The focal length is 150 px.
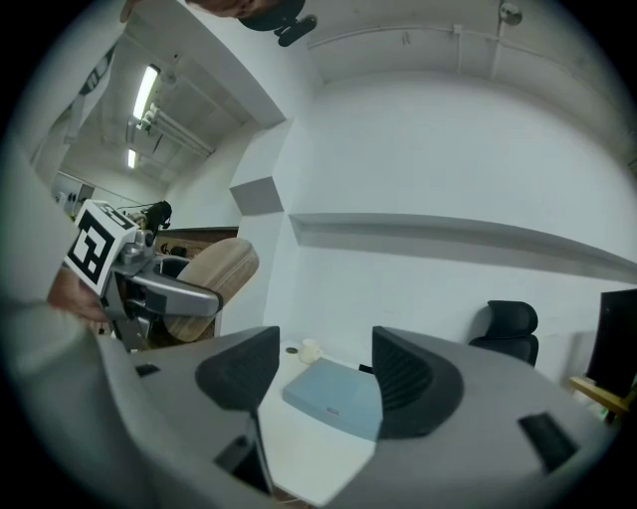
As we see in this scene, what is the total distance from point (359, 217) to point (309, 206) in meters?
0.285

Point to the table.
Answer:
(309, 447)

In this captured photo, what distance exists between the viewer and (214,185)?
1528mm

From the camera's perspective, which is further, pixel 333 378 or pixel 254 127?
pixel 254 127

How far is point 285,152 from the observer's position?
778 mm

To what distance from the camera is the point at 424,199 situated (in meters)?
0.579

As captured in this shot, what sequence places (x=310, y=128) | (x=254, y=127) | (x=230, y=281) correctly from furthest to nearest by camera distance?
(x=254, y=127) > (x=310, y=128) > (x=230, y=281)

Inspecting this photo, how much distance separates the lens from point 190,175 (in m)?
2.260

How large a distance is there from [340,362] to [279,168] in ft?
3.586

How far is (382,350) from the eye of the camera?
76 millimetres

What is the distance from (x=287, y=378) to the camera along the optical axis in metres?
0.469

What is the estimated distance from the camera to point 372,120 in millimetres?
788

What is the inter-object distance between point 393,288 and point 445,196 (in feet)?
1.677

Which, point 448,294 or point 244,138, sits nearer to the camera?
point 448,294

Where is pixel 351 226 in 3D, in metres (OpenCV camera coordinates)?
(0.180, -0.153, 0.870)

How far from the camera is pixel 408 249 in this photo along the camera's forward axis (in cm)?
72.0

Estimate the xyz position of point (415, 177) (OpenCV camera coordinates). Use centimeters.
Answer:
(45.8, -36.3, 61.5)

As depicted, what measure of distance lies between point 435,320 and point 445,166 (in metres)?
0.771
